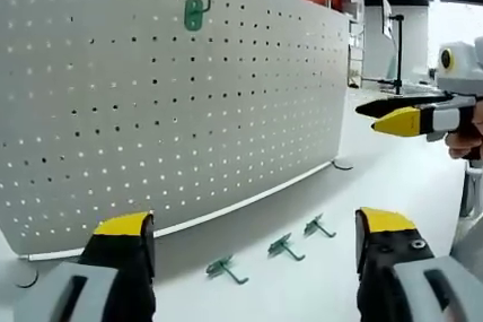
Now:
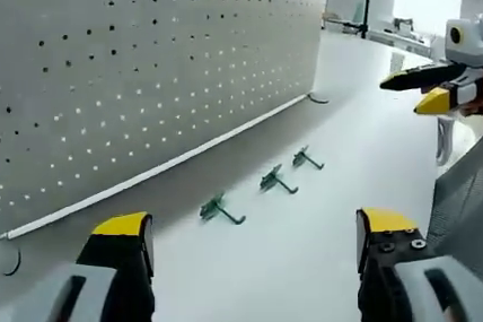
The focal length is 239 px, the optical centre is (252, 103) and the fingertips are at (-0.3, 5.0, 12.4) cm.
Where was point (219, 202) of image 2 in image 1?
[226, 263]
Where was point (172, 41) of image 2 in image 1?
[189, 117]
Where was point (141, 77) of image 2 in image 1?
[161, 148]
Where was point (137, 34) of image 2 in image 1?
[157, 111]
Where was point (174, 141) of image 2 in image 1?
[192, 205]
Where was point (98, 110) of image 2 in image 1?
[122, 173]
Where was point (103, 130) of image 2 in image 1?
[125, 190]
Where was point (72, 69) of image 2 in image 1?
[100, 136]
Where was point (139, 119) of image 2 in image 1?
[159, 184]
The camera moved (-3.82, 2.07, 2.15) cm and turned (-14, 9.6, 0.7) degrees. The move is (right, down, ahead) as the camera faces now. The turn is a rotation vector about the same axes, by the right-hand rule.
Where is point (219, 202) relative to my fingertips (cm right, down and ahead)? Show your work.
Same point in image 1: (226, 263)
Lens distortion: significant, but it mostly cancels in the depth
Without the rotation = (226, 263) rotated by (14, -9.6, -0.7) degrees = (191, 193)
Disparity in x = 191 − 219 = -28 px
Pixels from centre = 191 − 252 = -61 px
Depth = (focal length × move right − pixels from centre × move ahead) / disparity = (239 × (-3.82) − (-61) × 2.15) / (-28) = (-912.98 − (-131.15)) / (-28) = -781.83 / (-28) = 27.9 cm
Right of the camera ≈ -4.2 cm
Down from the camera ≈ 12.3 cm
From the fingertips = (right, down, depth) − fingertips = (-4.2, 12.3, 27.9) − (-0.3, 5.0, 12.4) = (-3.9, 7.3, 15.5) cm
Between the fingers? no
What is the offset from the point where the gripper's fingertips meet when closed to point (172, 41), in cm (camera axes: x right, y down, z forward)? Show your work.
Same point in image 1: (189, 117)
Lens distortion: too large to triangulate
Depth ≈ 26.9 cm
Right of the camera ≈ -9.7 cm
Down from the camera ≈ -7.4 cm
From the fingertips = (right, down, depth) − fingertips = (-9.7, -7.4, 26.9) − (-0.3, 5.0, 12.4) = (-9.4, -12.4, 14.5) cm
Between the fingers? no
